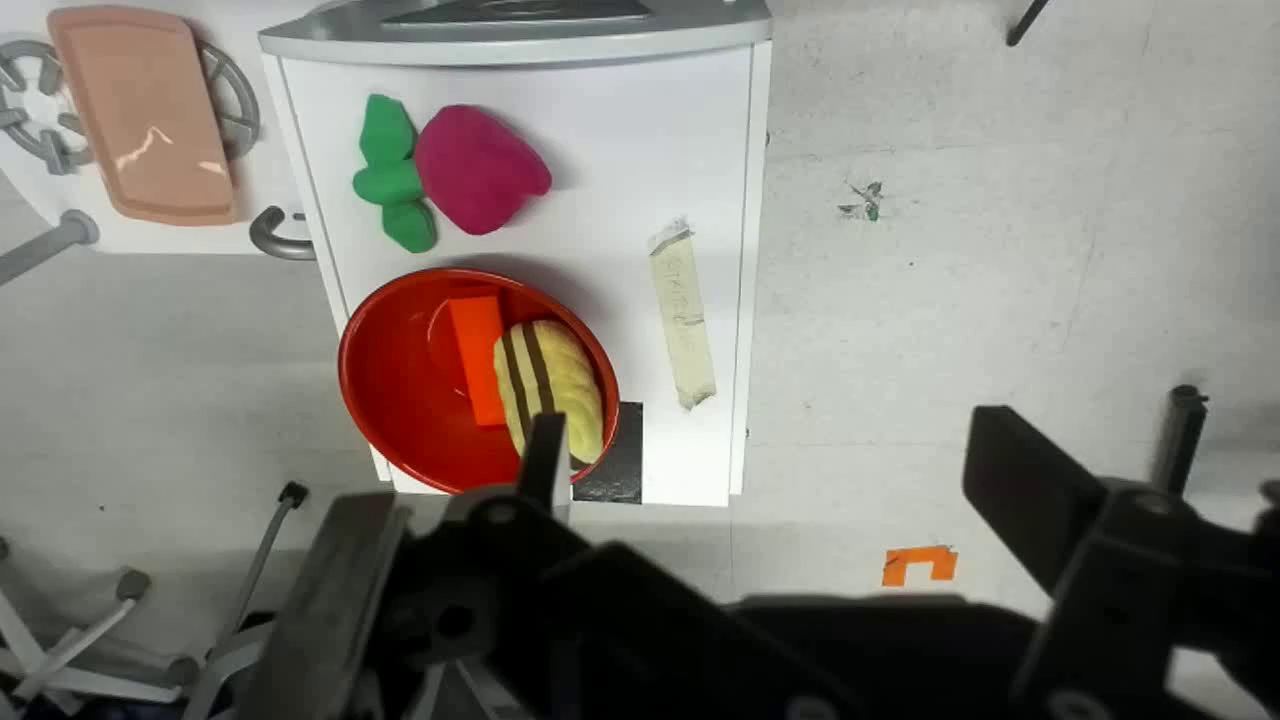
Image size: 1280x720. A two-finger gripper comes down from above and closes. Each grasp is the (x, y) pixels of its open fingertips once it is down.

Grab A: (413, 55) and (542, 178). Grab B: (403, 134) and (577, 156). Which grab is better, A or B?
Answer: B

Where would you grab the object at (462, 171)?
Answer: [[420, 95], [537, 221]]

